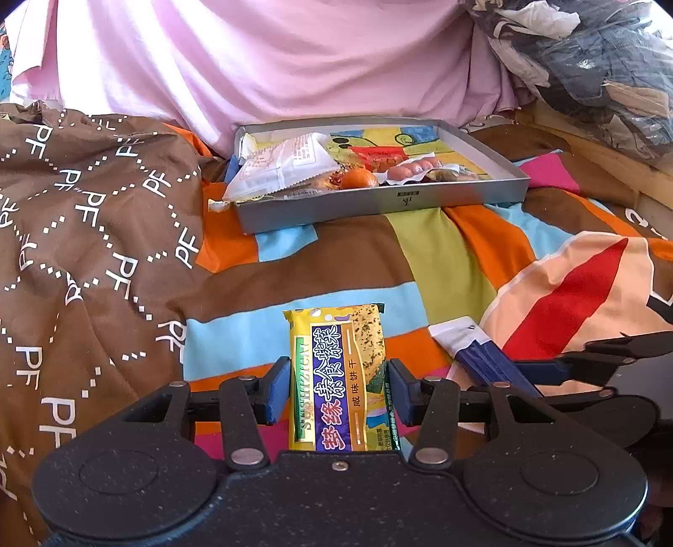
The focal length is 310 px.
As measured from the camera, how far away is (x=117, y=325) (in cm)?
17.9

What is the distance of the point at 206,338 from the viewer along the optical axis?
20.9 cm

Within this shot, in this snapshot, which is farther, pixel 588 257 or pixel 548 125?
pixel 548 125

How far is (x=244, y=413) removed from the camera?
7.8cm

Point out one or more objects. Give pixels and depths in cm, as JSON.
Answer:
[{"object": "white packet", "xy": [286, 164], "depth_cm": 25.4}, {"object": "striped bedspread", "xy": [337, 257], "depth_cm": 27.7}, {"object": "grey tray", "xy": [379, 202], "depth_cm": 29.7}, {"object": "mandarin", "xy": [359, 179], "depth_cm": 28.8}]

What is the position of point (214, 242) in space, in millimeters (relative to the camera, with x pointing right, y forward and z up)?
(-121, 286, 46)

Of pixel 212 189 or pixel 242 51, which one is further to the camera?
pixel 242 51

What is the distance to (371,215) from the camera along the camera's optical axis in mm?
302

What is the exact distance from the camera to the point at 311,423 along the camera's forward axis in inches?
5.12

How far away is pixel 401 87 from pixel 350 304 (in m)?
0.44

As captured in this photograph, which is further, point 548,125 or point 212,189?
point 548,125

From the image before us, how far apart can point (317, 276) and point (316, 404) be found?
0.14m

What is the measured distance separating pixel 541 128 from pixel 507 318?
540 millimetres

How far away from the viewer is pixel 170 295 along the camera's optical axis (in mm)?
228

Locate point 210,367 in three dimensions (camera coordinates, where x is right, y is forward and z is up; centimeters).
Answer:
(-8.8, 19.7, -5.2)

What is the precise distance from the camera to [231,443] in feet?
0.21

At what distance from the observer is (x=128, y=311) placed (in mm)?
197

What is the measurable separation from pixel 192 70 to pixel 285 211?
317 millimetres
